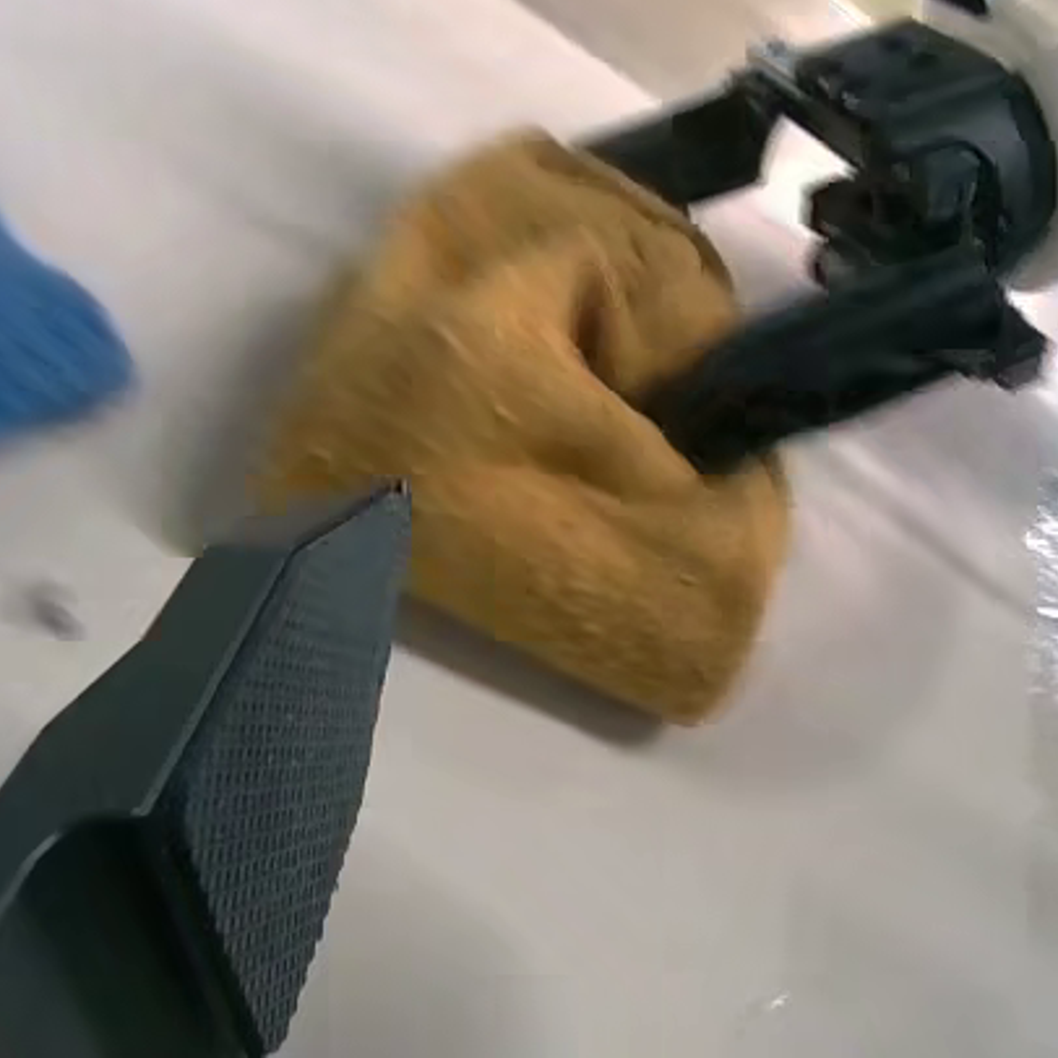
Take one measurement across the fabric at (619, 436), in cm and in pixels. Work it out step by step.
Physical size ~ 8.1 cm
Edge pixels: (342, 292), (786, 523)
Apparent size = sqrt((786 - 342)**2 + (523 - 292)**2) = 500 px
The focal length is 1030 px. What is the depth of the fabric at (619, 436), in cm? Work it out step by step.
Depth = focal length * physical size / apparent size = 1030 * 8.1 / 500 = 16.7 cm
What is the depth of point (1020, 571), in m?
0.25
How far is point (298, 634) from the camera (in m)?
0.07
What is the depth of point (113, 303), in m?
0.16
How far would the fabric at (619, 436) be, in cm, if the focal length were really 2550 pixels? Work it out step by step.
Depth = focal length * physical size / apparent size = 2550 * 8.1 / 500 = 41.3 cm
